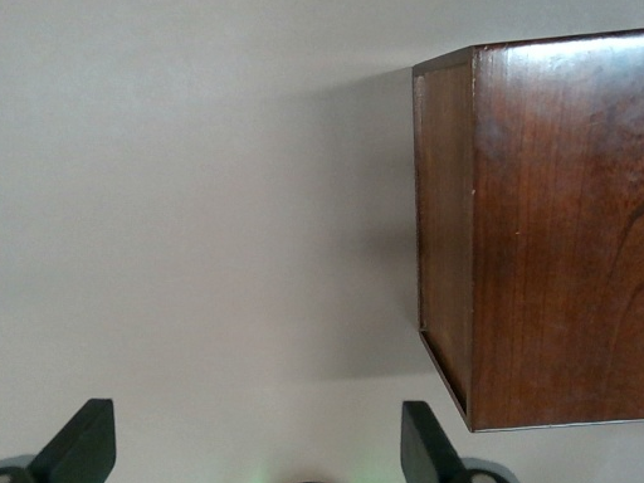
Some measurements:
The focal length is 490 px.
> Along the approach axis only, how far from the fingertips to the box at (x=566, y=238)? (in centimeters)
24.7cm
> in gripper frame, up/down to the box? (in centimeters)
4.4cm up
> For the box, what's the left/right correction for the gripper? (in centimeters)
24.3cm right
